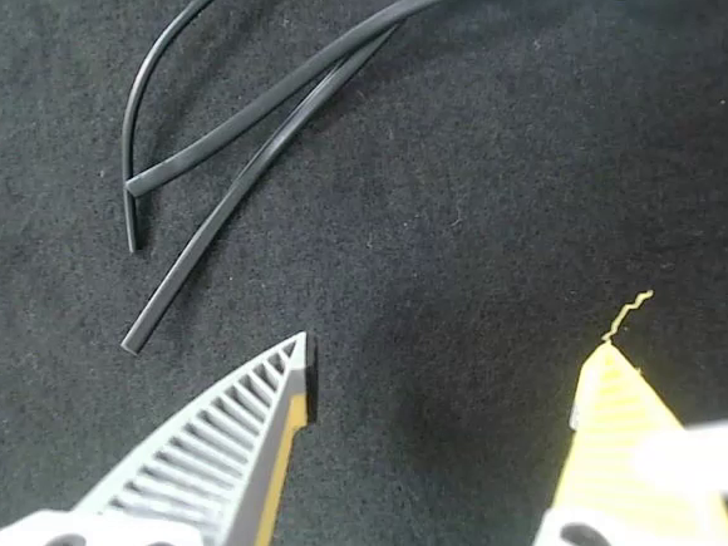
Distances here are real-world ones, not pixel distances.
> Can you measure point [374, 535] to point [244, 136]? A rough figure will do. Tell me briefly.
Roughly 116 mm in a straight line.
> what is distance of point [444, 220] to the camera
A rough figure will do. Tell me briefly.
Roughly 154 mm.
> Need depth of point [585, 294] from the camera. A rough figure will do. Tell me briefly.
144 mm.
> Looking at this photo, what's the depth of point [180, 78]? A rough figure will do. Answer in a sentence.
Its depth is about 176 mm.
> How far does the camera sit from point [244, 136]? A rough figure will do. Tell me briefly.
Roughly 169 mm.
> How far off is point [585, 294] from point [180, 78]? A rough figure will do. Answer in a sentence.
That's roughly 134 mm.
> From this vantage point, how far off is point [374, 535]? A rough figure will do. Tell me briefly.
Approximately 144 mm.
